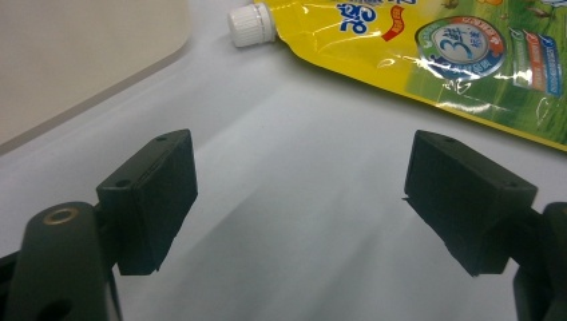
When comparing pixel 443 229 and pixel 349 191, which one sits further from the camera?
pixel 349 191

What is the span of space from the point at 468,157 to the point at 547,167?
85 millimetres

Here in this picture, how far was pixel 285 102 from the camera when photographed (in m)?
0.147

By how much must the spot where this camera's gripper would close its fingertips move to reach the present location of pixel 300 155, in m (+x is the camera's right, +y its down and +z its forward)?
(0.003, 0.002, 0.022)

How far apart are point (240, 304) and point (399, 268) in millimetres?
58

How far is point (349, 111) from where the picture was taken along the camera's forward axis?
0.475 feet

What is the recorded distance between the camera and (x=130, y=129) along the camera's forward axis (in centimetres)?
13.6

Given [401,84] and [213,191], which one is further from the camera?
[401,84]

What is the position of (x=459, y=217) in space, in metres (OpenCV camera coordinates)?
(0.048, 0.016, 0.079)

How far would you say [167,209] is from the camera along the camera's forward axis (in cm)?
8.0

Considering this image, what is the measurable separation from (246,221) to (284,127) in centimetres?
4.9

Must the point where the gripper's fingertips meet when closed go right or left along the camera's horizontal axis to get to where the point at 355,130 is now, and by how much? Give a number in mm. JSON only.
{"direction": "right", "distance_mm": 29}

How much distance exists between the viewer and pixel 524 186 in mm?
67

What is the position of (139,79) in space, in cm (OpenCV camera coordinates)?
(-7.5, -4.2, 15.0)

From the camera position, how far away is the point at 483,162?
78 millimetres

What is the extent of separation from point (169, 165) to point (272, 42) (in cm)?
11.7

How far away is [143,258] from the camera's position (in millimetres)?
71

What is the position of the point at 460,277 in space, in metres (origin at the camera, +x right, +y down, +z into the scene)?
(0.064, 0.042, 0.105)

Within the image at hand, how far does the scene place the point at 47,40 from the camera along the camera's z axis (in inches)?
4.24

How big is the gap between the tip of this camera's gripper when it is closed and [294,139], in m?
0.028

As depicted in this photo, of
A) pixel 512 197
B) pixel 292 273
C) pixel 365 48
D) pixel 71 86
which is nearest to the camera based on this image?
pixel 512 197

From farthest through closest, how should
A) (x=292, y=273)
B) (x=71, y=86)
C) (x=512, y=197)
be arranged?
(x=71, y=86) > (x=292, y=273) > (x=512, y=197)

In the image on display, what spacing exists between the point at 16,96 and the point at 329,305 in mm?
143

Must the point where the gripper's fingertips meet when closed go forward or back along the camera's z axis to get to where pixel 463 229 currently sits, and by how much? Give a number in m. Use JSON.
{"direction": "back", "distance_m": 0.030}

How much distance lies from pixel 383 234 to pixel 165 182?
8.1cm

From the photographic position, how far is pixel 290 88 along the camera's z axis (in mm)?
152

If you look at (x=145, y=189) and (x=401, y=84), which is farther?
(x=401, y=84)
